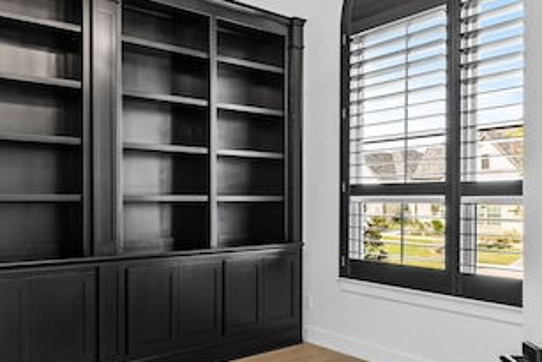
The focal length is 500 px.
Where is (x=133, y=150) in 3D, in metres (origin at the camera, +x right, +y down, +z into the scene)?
(-1.09, -0.23, 3.75)

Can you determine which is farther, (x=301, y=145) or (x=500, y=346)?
(x=301, y=145)

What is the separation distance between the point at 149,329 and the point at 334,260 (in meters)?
1.72

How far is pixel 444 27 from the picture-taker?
378 cm

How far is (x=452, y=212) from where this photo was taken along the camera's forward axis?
367cm

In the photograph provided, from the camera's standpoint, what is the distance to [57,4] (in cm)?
336

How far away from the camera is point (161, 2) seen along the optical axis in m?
3.60

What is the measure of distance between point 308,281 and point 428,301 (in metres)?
1.06

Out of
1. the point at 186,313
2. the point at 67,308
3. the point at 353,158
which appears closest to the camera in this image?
the point at 67,308

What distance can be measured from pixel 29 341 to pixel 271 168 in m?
2.53

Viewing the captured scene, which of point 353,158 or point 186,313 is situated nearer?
point 186,313

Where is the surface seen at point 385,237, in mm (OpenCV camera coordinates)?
(833, 445, 4055)

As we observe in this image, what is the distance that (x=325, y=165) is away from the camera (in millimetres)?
4409

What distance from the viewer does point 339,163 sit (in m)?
4.31

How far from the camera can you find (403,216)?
3.96m

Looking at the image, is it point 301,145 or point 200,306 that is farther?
point 301,145

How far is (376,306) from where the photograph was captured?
403 centimetres

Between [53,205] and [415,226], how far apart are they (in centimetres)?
262

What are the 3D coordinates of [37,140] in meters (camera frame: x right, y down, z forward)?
(-1.47, -0.26, 2.91)

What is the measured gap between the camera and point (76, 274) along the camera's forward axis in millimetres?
2973

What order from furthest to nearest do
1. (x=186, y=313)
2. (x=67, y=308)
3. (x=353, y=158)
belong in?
(x=353, y=158), (x=186, y=313), (x=67, y=308)

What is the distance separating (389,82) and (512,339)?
1.94m

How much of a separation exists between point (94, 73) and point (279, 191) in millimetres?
1971
